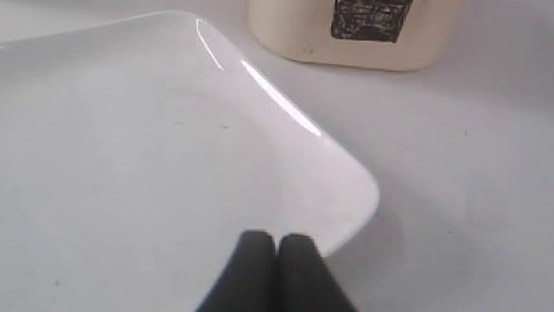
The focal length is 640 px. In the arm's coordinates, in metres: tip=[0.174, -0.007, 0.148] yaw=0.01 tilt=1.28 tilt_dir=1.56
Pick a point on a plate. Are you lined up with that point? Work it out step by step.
Plate: pixel (58, 195)
Spot straight below the gripper: below the picture
Error right in the picture ≈ -0.101 m
Error up in the picture ≈ 0.174 m
Picture right, in the arm's axes = (cos(yaw), sin(yaw)) = (cos(0.01), sin(0.01)) = (1.000, 0.010)
Picture up, in the arm's axes = (-sin(yaw), cos(yaw)) = (-0.010, 1.000)
Move = error right · picture right + error up · picture up = -0.101 · (1.000, 0.010) + 0.174 · (-0.010, 1.000) = (-0.103, 0.173) m
New position = tip + move = (0.174, -0.007) + (-0.103, 0.173) = (0.071, 0.166) m
Distance to move = √((-0.103)² + 0.173²) = 0.201 m
Lined up (within 0.02 m)? 0.201 ≥ 0.02, so no
